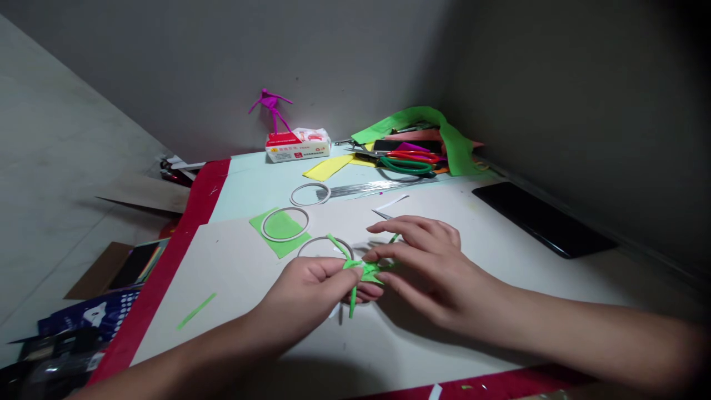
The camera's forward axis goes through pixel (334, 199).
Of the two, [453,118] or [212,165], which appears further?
[212,165]

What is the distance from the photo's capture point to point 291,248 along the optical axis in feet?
0.864

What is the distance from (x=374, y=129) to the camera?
50.3 centimetres

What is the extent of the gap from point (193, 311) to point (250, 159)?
45.3cm

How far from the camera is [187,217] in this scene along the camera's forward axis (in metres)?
0.366

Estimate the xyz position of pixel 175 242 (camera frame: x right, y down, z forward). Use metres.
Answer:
(-0.290, 0.103, 0.315)

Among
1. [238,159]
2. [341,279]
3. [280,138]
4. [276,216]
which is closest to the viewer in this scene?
[341,279]

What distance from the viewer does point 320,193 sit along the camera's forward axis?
368mm

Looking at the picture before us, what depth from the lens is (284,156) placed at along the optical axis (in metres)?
0.469

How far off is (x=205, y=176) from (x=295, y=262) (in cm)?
47.9

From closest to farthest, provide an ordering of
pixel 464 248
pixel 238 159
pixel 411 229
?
pixel 411 229 < pixel 464 248 < pixel 238 159

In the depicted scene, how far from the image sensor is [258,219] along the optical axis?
31.7cm

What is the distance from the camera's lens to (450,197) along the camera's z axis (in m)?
0.305

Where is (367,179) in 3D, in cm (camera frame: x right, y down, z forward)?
(7.3, -6.3, 38.6)

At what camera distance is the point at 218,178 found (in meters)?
0.456

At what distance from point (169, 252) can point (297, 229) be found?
22.9 cm

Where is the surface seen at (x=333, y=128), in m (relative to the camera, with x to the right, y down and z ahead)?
(-0.003, -0.272, 0.491)

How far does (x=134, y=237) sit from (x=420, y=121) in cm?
184.8

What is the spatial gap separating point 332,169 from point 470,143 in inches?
12.44

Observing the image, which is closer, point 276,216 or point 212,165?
point 276,216

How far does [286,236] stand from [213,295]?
0.433ft

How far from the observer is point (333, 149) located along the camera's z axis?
0.508 meters

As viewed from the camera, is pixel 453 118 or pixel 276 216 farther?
pixel 453 118
